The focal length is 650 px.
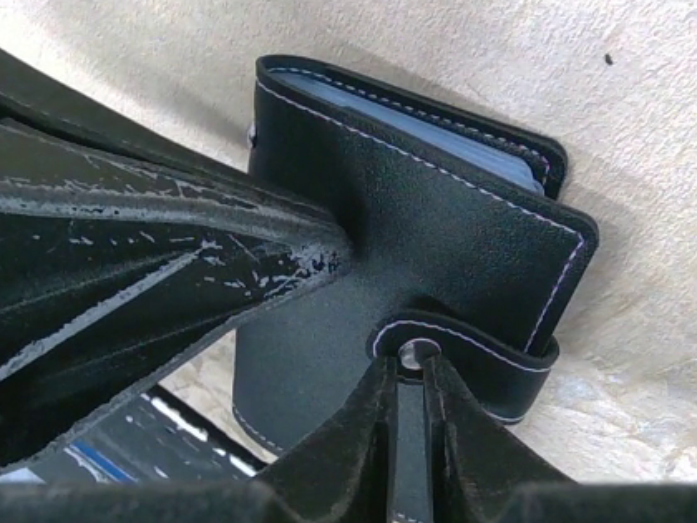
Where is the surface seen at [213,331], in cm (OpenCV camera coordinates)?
(-2.7, 1.4, 13.6)

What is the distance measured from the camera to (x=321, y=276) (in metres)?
0.143

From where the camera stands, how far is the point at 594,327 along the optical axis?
0.142 meters

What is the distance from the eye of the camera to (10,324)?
0.113m

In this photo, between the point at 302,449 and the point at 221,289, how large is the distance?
0.049 metres

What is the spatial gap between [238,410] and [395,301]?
0.072m

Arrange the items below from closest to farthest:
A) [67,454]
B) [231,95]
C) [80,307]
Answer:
1. [80,307]
2. [231,95]
3. [67,454]

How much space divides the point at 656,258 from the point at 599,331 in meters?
0.023

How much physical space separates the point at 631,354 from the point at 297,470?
0.091 m

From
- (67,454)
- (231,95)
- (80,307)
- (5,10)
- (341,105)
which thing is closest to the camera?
(80,307)

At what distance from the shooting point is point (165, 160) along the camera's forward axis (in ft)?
0.390

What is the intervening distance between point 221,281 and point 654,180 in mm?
86

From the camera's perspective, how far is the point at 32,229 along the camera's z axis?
0.105 metres

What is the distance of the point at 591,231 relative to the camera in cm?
11.7

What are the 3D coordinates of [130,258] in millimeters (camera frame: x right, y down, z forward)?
(-37, 0, 117)

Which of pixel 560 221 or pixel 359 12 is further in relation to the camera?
pixel 359 12

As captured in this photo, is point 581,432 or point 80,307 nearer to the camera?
point 80,307

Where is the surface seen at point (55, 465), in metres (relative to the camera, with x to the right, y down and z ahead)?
(-0.134, 0.094, 0.307)

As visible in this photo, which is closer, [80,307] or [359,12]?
[80,307]

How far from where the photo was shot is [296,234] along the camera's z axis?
0.130 m

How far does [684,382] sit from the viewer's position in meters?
0.136

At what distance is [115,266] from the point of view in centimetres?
11.7

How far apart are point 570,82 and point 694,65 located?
2.2cm
